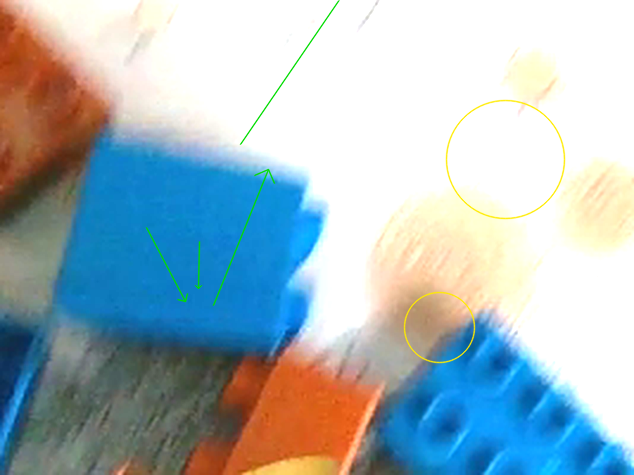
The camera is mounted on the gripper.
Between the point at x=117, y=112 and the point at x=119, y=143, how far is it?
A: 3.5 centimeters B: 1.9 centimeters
A
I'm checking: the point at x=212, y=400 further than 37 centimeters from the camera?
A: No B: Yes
A
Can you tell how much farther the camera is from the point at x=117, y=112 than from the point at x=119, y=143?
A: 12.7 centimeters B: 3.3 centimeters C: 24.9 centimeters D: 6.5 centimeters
B
